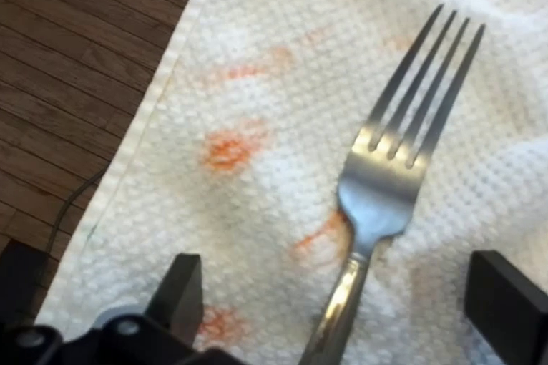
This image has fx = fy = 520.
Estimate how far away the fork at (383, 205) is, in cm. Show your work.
Physical span ≈ 2.6 cm
Edge pixels: (338, 187), (410, 216)
Span in pixels = √((410 - 338)² + (216 - 187)²) = 78 px
Depth = focal length · physical span / span in pixels = 520 · 2.6 / 78 = 17.3 cm
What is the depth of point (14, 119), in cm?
113.6
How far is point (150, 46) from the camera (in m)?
1.22
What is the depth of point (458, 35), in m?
0.19
